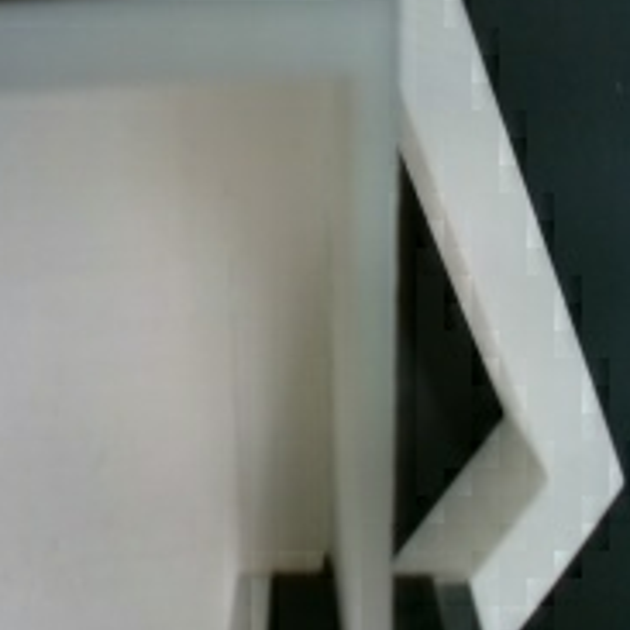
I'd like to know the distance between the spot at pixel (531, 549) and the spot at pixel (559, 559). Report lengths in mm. 10 mm
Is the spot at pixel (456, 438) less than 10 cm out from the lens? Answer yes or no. no
